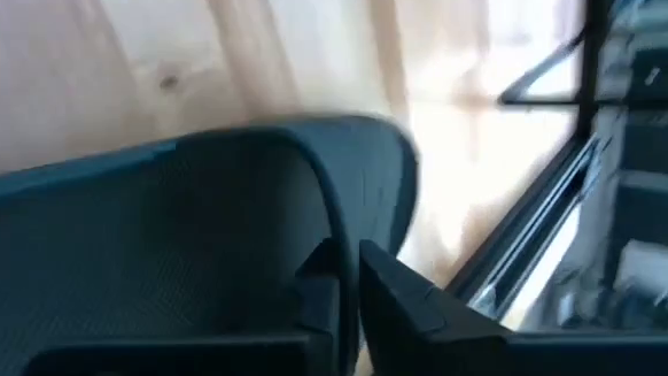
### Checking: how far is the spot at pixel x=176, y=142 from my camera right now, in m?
approximately 0.116m

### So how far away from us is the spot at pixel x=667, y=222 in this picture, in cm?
approximately 327.8cm

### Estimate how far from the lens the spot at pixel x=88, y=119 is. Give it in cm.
approximately 10.4cm

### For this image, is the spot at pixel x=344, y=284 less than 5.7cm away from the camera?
no

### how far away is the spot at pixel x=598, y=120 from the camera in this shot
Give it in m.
approximately 0.442m

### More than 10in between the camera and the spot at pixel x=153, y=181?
no

